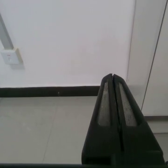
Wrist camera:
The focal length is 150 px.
Input: closer one? pixel x=132, y=7 / the floor @ x=35, y=126
Output: pixel x=132, y=7
Input: Camera-to-pixel x=146, y=18 range? [cm]
Output: 49.3
Input: I'm wondering how far the floor @ x=35, y=126 is from pixel x=50, y=107. [cm]
Output: 13.3
Input: Which has the lower depth value, pixel x=154, y=87 or pixel x=38, y=61?
Output: pixel x=154, y=87
Input: Tell me the distance from the viewpoint to pixel x=50, y=107. [cm]
Output: 90.0
